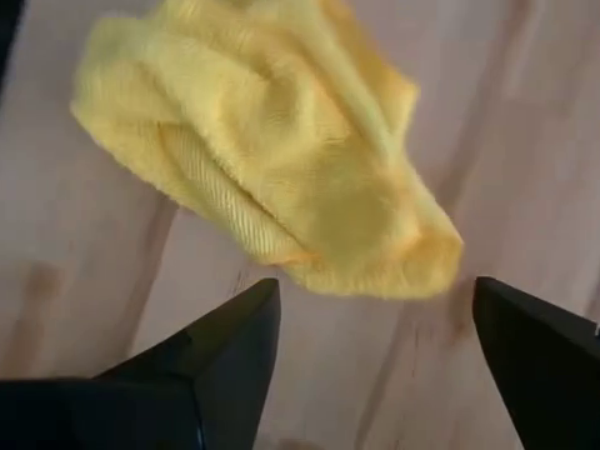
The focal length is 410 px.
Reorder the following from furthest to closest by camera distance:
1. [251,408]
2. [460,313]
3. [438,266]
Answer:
[460,313], [438,266], [251,408]

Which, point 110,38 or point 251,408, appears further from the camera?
point 110,38

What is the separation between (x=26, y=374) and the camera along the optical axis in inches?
8.65

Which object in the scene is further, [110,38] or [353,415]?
[353,415]

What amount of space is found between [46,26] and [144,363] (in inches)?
7.99

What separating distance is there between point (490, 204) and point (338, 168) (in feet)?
0.29

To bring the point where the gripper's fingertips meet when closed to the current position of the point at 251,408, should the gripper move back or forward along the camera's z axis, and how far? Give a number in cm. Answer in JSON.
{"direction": "back", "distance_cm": 2.2}

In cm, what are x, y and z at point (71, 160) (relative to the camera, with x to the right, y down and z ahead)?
(-11.0, -3.1, 20.9)

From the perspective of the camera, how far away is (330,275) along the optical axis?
189mm

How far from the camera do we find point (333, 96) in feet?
0.56

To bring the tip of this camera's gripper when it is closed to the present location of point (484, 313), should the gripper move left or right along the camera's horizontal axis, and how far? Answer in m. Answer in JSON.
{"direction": "right", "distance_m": 0.023}

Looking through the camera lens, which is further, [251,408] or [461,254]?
[461,254]

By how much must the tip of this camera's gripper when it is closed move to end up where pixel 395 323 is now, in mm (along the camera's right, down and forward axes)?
(29, 33, 102)

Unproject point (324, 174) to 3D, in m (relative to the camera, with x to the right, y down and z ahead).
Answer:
(0.011, -0.022, 0.176)

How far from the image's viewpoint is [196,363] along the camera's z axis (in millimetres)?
64

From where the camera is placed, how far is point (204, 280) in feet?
0.69

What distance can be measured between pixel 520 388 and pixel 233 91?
14.5 cm

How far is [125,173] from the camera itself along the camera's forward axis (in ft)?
0.68

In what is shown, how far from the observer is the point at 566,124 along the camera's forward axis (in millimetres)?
195

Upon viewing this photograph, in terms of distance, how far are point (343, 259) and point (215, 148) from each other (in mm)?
72

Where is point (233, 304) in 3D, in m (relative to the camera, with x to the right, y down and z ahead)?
(-0.014, 0.017, 0.089)

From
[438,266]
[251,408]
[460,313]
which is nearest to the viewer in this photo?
[251,408]

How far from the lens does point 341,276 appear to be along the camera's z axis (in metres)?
0.19

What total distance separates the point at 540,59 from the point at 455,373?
0.17 m

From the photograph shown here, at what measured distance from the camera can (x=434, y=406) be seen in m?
0.21

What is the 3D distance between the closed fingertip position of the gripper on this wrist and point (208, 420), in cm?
5.7

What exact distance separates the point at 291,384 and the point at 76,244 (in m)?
0.13
